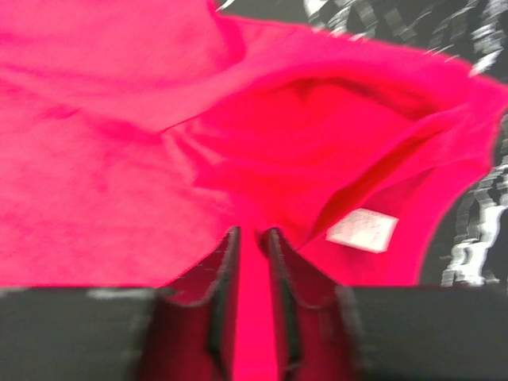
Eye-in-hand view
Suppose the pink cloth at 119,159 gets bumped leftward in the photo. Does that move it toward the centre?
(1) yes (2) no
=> 2
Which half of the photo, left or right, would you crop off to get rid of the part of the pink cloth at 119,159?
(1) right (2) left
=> 2
